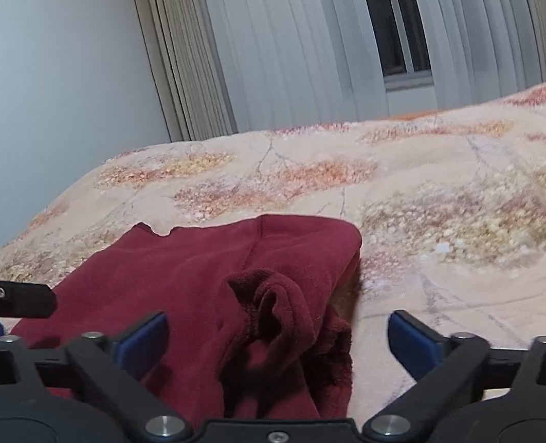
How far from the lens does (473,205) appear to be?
1.095 feet

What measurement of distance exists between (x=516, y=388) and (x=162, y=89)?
2930 mm

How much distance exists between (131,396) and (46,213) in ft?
2.476

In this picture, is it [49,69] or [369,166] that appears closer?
[369,166]

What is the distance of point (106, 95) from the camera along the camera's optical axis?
211.6cm

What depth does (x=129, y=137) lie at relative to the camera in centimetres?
230.6

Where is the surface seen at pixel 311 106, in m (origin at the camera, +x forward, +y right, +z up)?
(2.559, 0.262, 0.791)

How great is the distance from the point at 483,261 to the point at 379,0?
3234mm

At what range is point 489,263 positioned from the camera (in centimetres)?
25.0

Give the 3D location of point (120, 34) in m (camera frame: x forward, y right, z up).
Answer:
(2.254, -1.048, 1.277)

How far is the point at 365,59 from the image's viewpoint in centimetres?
236.7

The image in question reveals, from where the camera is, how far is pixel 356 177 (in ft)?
1.666

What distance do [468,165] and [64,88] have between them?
6.641 feet

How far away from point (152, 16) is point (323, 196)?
105.73 inches

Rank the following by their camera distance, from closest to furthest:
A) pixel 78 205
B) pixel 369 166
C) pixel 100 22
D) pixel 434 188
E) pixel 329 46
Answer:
pixel 434 188 < pixel 369 166 < pixel 78 205 < pixel 100 22 < pixel 329 46

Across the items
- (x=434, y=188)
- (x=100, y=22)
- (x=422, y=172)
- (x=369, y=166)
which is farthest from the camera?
(x=100, y=22)

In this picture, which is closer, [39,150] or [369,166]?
[369,166]

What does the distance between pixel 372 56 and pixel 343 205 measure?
2293mm

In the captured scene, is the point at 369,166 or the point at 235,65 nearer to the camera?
the point at 369,166

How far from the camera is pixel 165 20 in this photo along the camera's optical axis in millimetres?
2478

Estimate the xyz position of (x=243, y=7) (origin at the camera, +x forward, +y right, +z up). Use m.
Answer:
(2.383, -0.208, 1.493)

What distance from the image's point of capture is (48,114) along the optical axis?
1657mm

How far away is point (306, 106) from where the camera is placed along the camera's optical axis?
2.566 m
